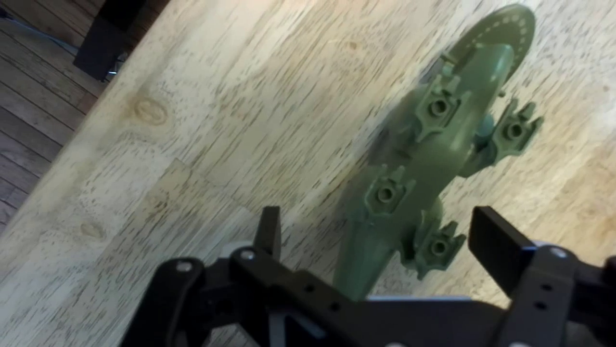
The estimated depth of pixel <49, 178> from the camera is 17.5 centimetres.
Seen from the camera, of pixel <368, 42> and pixel <433, 265> the further one is pixel <368, 42>.
From the lens, pixel <56, 19> is about 88.2 centimetres away.
Straight-line distance, pixel <49, 178> to pixel <368, 42>: 17.3 centimetres.
Along the camera's viewing axis, pixel <106, 169> is 17.6 centimetres out.
Of pixel <592, 212> and pixel <42, 72>, the camera is closer to pixel <592, 212>.
